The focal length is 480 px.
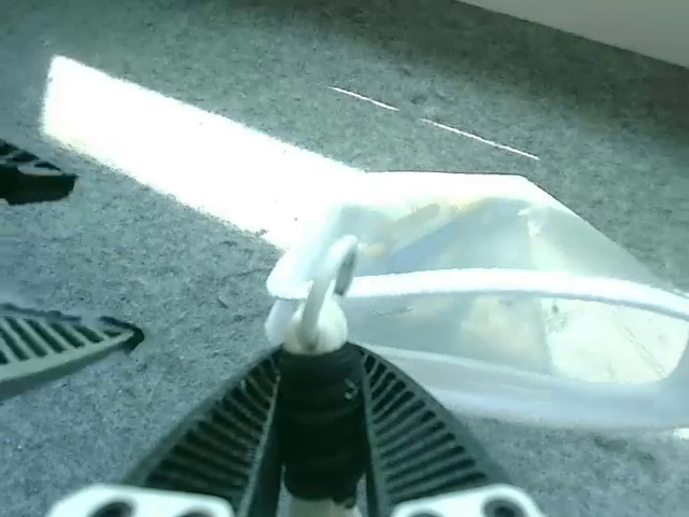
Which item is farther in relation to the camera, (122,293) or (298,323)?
(122,293)

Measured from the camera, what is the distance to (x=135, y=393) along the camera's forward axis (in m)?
0.251

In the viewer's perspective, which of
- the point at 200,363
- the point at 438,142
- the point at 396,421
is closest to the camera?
the point at 396,421

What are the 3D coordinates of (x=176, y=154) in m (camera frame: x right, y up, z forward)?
(-0.124, 0.071, 0.331)

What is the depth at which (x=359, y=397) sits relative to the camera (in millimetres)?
108

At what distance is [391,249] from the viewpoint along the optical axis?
0.281 metres

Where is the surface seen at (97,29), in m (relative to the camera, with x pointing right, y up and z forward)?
(-0.212, 0.186, 0.394)

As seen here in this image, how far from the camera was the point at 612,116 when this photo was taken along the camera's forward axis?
1.180 feet

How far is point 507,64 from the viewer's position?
38.5 cm

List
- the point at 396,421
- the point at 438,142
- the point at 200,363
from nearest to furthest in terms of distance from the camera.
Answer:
the point at 396,421
the point at 200,363
the point at 438,142

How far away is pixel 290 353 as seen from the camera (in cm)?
11.3

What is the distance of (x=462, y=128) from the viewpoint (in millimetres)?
350

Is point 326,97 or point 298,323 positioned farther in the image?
point 326,97

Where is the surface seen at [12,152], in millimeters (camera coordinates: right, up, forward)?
(-116, 35, 162)

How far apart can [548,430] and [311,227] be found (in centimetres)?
17.4

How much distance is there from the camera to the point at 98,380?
9.98 inches

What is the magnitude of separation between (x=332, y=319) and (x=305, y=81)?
0.296 metres

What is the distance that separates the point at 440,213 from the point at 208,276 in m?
0.146

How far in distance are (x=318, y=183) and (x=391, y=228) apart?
64 millimetres

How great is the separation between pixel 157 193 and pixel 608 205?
293mm

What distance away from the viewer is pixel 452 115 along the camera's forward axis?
0.356 m

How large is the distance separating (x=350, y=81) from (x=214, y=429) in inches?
12.83

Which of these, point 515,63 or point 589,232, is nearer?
point 589,232
